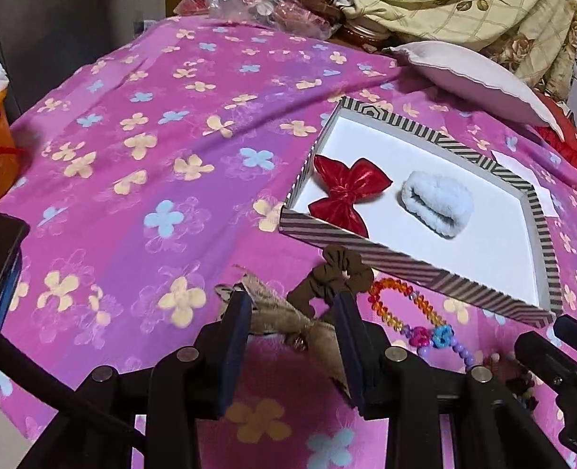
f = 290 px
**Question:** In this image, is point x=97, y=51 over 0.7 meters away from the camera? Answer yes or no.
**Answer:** yes

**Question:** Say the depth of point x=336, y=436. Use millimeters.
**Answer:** About 172 millimeters.

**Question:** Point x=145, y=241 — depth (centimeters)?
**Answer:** Its depth is about 24.1 centimeters.

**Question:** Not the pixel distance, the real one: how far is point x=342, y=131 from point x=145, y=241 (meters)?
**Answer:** roughly 0.278 meters

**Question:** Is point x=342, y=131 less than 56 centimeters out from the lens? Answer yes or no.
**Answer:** yes

